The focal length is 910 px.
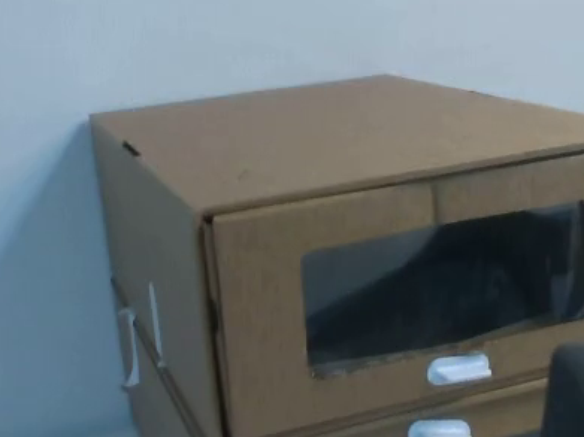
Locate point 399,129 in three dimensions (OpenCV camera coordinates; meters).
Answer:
(0.054, -0.045, 0.454)

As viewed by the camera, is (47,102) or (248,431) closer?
(248,431)

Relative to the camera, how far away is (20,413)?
1.927 feet

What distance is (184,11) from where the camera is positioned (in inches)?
21.94

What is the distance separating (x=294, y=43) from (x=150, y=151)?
17.8cm

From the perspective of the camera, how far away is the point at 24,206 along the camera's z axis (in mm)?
554

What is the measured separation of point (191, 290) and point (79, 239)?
0.223 meters

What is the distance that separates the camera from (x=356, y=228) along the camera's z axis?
37.5 cm

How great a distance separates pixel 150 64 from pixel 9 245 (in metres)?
0.141

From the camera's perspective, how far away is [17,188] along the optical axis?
55.0 centimetres

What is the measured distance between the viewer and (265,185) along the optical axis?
0.368 meters

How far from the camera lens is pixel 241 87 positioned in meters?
0.583

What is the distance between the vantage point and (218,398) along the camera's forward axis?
1.236 feet

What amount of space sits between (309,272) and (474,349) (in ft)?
0.299

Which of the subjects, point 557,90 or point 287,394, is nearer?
point 287,394

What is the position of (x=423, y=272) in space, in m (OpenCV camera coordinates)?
(0.058, 0.024, 0.404)

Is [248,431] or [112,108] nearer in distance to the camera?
[248,431]

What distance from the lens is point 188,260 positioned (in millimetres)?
366

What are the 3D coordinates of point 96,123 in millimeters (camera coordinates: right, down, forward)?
(-116, -57, 535)

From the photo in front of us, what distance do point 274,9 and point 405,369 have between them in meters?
0.272

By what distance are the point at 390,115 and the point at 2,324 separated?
27.7cm
